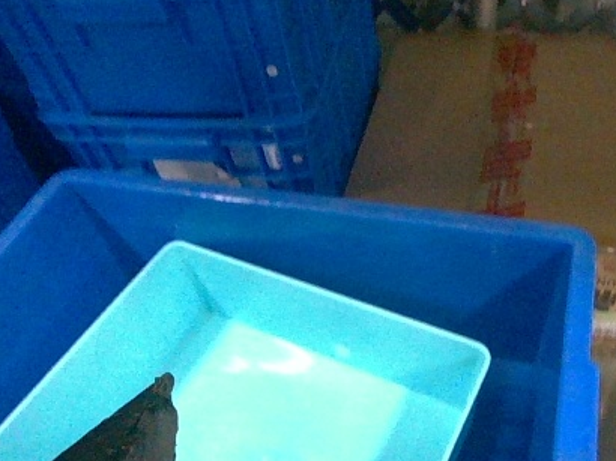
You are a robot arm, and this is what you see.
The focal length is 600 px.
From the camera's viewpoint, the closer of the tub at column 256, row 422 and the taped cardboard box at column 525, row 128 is the tub.
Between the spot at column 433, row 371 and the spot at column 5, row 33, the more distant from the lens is the spot at column 5, row 33.
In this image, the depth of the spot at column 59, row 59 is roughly 64.8 cm.
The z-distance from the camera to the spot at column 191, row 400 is 57.4 cm.
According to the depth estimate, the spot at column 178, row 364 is 60.3 cm from the camera.
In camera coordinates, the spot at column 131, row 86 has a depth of 65.1 cm.
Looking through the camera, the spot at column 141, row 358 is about 57.5 cm away.
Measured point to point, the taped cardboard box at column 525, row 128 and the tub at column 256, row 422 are 52.0 cm apart.
